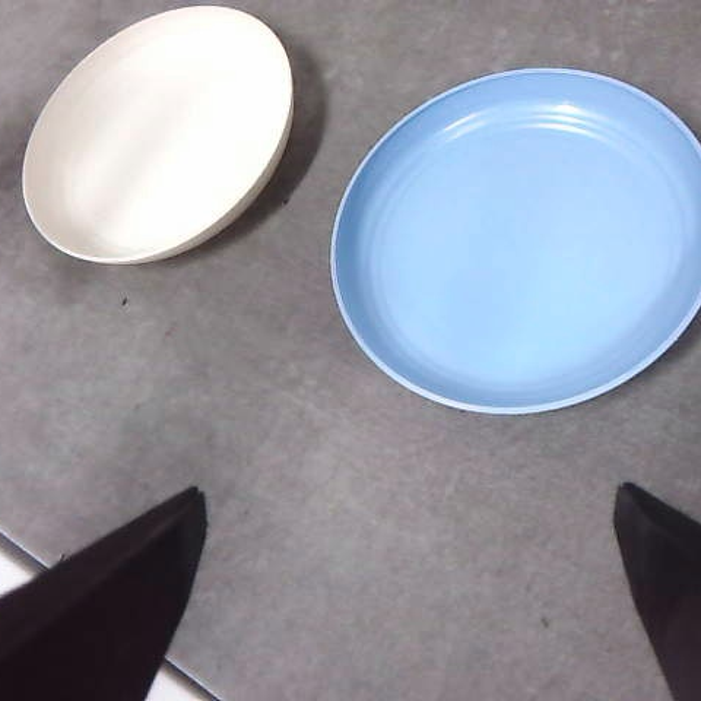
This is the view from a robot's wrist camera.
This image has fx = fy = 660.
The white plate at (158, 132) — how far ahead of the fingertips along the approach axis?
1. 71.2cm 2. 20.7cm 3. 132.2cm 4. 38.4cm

4. 38.4cm

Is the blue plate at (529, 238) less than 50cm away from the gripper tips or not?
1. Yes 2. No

1. Yes

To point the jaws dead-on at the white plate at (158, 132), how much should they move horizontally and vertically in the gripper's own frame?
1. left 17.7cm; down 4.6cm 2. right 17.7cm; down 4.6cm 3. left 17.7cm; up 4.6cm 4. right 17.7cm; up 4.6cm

3. left 17.7cm; up 4.6cm

